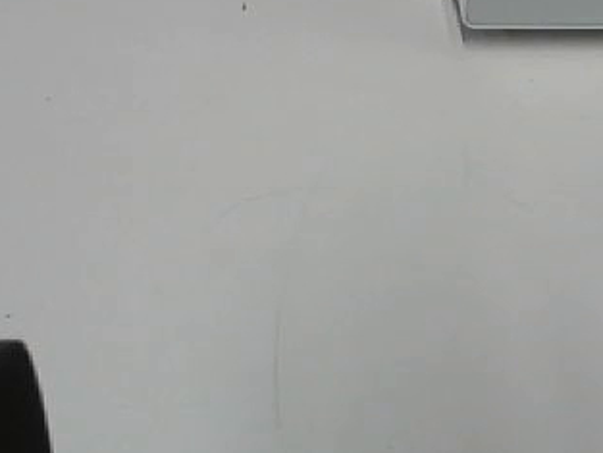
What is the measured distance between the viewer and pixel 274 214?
1.441ft

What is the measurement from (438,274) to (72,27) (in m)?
0.257

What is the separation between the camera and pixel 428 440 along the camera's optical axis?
1.169ft

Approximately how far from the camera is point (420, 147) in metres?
0.466

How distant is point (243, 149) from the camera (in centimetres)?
47.0

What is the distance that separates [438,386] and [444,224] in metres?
0.088

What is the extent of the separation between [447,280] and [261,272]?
8.1 cm

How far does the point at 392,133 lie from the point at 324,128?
0.111 ft

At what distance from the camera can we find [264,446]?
358 millimetres

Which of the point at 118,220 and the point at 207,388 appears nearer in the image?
the point at 207,388

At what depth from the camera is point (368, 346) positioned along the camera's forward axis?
1.270 feet

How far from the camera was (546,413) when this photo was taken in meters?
0.361

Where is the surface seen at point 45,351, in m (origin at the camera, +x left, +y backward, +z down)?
(0.100, -0.393, 0.049)

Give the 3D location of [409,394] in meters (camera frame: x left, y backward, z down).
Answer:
(-0.042, -0.371, 0.066)

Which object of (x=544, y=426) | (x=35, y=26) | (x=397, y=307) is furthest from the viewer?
(x=35, y=26)

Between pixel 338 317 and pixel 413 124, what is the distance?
12.7 centimetres

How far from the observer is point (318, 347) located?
38.8cm

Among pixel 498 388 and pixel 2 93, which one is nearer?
pixel 498 388

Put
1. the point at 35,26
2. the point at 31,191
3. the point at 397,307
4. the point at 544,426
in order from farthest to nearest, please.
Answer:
the point at 35,26 → the point at 31,191 → the point at 397,307 → the point at 544,426

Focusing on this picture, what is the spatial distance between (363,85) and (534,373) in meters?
0.192

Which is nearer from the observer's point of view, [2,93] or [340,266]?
[340,266]

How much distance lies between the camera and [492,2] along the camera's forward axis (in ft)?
1.593

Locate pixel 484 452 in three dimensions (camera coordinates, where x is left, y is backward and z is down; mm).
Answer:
(-68, -352, 85)
